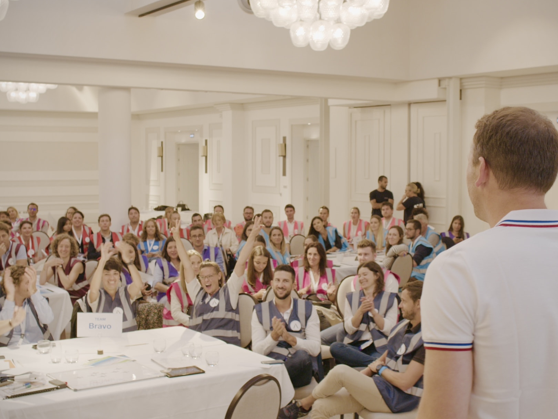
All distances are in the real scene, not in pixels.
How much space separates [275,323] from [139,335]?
1.07 metres

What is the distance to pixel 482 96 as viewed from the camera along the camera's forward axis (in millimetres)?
11235

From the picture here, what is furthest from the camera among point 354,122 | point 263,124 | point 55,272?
point 263,124

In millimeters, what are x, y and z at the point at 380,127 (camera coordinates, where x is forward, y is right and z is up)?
(12988, 2114, 1717)

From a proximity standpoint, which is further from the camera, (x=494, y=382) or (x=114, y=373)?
(x=114, y=373)

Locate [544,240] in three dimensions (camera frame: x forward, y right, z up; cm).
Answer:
(115, 50, -6)

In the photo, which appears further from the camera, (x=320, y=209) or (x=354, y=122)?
(x=354, y=122)

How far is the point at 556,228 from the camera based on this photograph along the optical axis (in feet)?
3.86

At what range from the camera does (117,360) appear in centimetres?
406

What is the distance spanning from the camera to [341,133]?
13.8 meters

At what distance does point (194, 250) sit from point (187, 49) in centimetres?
387

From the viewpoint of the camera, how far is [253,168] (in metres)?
16.7

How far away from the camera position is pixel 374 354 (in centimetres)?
482

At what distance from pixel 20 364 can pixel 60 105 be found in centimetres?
1663

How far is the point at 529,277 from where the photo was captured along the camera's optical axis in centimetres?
111

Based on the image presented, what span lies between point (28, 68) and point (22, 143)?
36.2 ft

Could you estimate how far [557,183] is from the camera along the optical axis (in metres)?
11.2

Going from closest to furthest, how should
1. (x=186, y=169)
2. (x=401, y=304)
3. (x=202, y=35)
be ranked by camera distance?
(x=401, y=304) < (x=202, y=35) < (x=186, y=169)

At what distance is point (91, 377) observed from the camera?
3676mm

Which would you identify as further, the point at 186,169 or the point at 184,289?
the point at 186,169

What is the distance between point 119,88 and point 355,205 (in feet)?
18.9

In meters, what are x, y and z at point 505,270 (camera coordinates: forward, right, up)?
(1.10, 0.41, -0.11)

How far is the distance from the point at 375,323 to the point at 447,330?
3864mm
